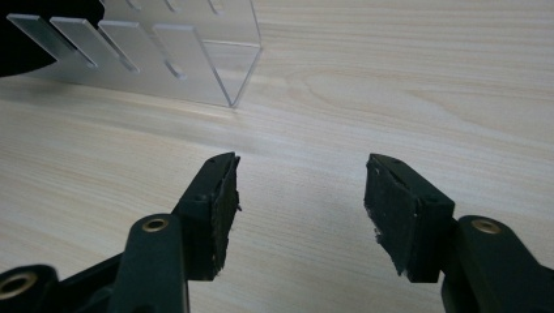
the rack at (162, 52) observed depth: 0.177 m
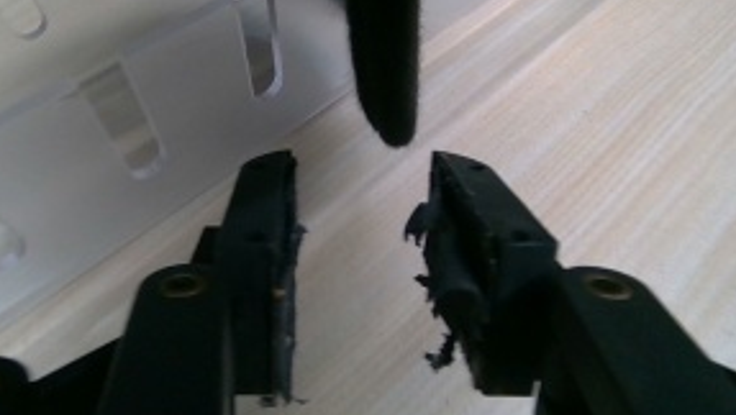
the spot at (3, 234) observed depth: 0.117 m
